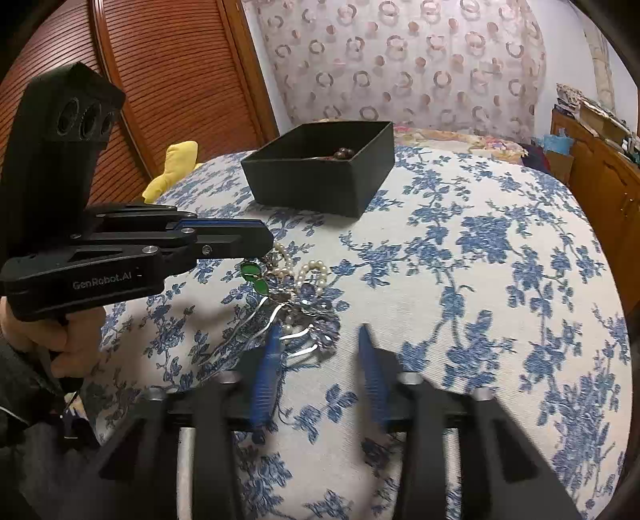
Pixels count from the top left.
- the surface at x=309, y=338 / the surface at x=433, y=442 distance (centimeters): 11
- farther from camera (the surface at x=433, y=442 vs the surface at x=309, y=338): surface at x=309, y=338
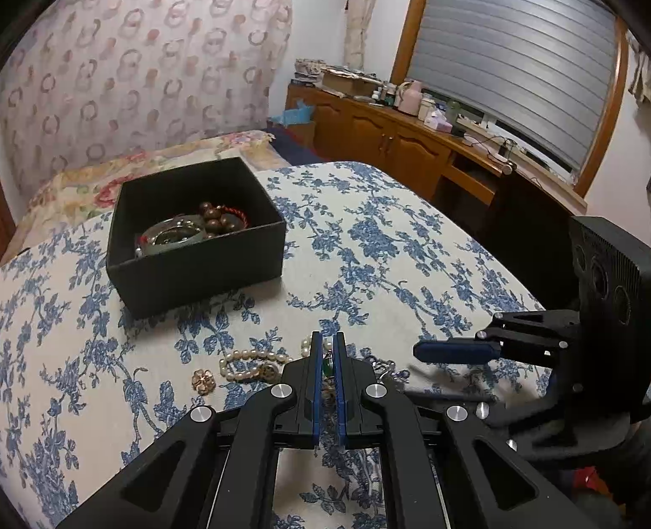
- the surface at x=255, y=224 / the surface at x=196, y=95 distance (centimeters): 192
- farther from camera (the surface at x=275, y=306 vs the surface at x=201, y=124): surface at x=201, y=124
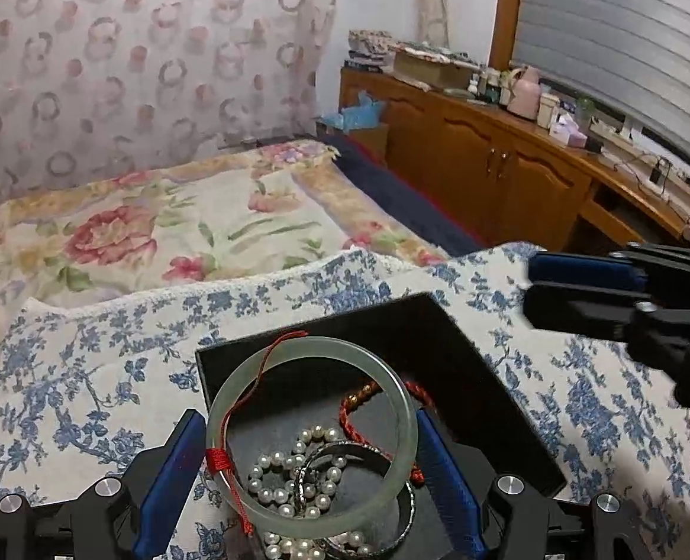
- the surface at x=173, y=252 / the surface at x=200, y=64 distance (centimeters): 131
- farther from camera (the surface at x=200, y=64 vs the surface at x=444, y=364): surface at x=200, y=64
